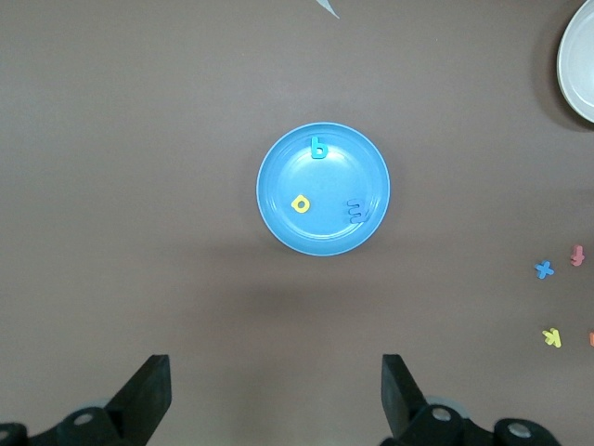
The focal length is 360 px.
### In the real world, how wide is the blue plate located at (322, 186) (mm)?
195 millimetres

